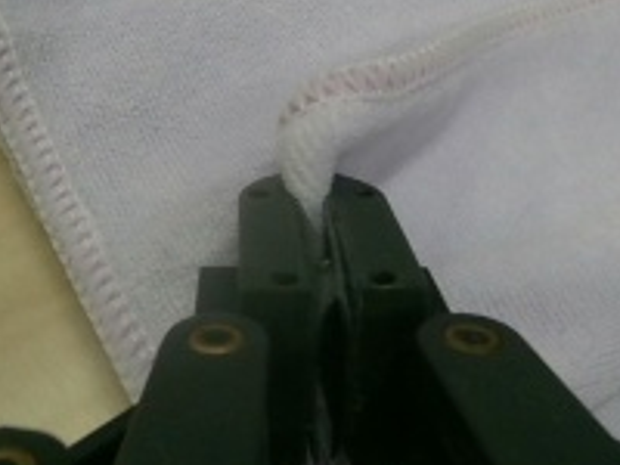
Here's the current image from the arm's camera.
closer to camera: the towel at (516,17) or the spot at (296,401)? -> It looks like the spot at (296,401) is nearer.
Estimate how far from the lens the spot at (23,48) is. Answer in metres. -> It's about 0.107m away.
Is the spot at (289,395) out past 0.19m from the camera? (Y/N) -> N
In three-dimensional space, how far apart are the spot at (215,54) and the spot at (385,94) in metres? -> Around 0.034m, point to point.
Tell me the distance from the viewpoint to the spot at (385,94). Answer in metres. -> Maybe 0.129m.
